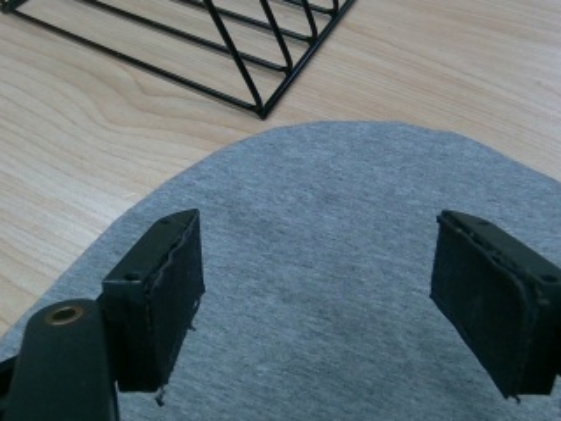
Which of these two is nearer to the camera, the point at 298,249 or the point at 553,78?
the point at 298,249

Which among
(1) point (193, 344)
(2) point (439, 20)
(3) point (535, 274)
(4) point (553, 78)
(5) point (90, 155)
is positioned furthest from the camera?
(2) point (439, 20)

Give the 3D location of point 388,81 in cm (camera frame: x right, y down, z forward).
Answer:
(6.0, -7.1, 21.0)

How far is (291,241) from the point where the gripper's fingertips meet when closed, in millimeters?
45

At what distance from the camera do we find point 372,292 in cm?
14.6

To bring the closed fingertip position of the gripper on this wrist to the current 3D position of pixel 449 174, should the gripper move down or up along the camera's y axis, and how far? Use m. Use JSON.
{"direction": "up", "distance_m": 0.023}

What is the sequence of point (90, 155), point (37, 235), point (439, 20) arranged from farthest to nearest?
point (439, 20) → point (90, 155) → point (37, 235)

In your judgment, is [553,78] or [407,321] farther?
[553,78]

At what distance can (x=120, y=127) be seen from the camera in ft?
0.632

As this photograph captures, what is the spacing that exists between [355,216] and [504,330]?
92mm

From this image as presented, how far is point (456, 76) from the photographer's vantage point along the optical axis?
0.696 ft

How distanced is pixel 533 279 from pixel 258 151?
0.129 meters

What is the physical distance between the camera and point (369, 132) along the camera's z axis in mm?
183

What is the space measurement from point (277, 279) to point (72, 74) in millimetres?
167

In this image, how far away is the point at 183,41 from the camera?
22.7cm

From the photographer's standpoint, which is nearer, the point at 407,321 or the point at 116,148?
the point at 407,321

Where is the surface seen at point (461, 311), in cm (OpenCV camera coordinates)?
(4.2, 2.3, 8.7)

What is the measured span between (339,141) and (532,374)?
13.0 cm

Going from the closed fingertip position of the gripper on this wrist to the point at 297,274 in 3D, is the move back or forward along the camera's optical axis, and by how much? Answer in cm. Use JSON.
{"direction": "forward", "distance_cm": 3.7}

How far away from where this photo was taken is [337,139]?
0.595 feet

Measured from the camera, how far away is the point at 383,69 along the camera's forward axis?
21.5 centimetres

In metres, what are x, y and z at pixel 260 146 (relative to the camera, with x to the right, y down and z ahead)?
(-0.009, -0.030, 0.178)

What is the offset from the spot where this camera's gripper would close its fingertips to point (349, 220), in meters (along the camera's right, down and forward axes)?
(0.019, -0.002, 0.048)

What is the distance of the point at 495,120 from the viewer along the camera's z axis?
0.642ft

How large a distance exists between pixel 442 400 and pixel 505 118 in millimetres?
147

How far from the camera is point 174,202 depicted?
16.1 cm
